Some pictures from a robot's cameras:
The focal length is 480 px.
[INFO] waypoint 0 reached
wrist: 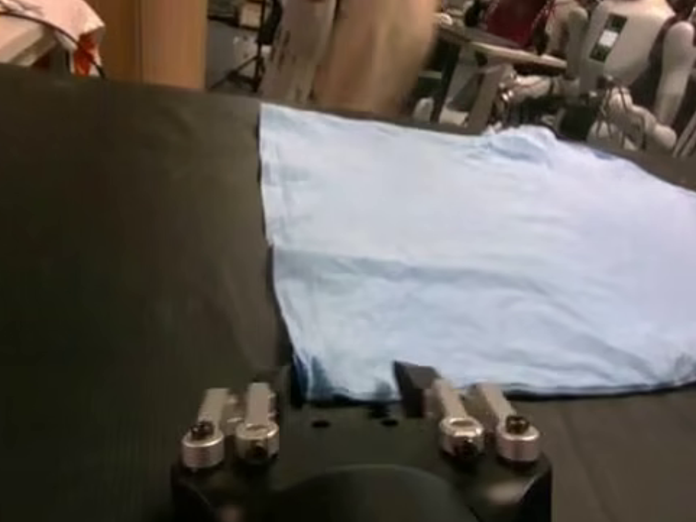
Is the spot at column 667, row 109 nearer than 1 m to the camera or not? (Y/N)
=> N.
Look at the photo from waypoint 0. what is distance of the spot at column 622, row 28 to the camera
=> 2.16 m.
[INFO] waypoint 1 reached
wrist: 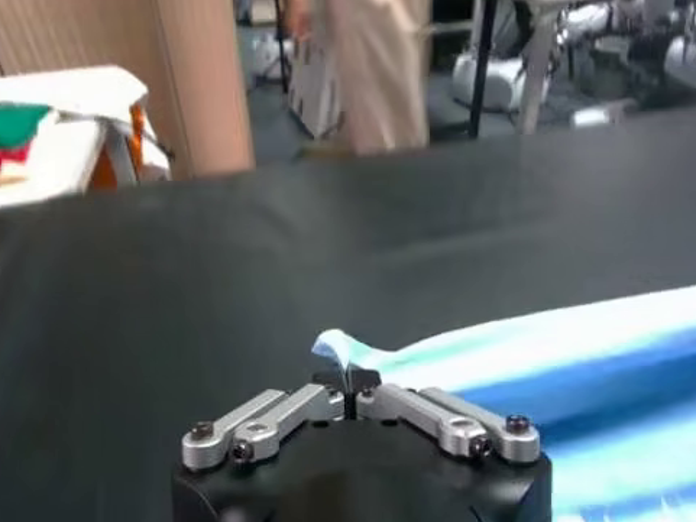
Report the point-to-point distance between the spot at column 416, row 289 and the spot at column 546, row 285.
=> 0.12 m.
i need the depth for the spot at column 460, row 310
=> 0.42 m.
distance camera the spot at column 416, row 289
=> 0.44 m.
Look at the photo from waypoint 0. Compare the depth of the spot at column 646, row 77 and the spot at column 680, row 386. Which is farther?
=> The spot at column 646, row 77.
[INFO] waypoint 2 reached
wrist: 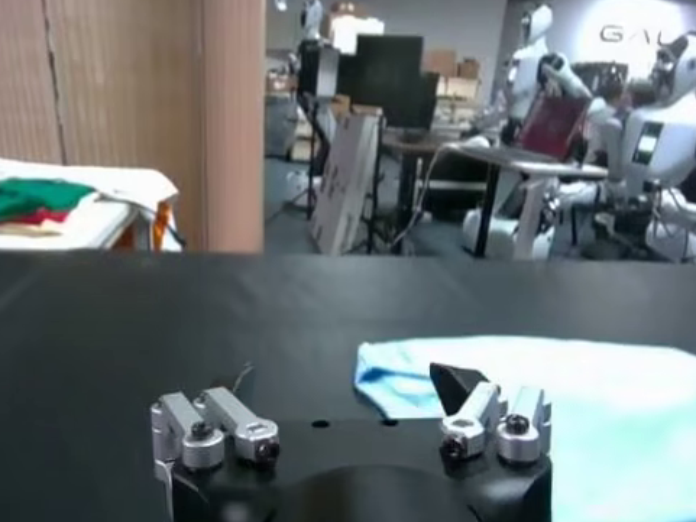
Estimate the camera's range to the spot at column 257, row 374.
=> 0.43 m.
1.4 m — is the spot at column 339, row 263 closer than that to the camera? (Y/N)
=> Y.
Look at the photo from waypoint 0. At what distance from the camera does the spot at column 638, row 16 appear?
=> 2.13 m.
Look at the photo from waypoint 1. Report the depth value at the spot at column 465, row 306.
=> 0.42 m.
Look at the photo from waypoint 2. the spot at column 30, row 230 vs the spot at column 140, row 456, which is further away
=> The spot at column 30, row 230.
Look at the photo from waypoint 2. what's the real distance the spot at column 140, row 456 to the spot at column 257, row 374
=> 0.12 m.
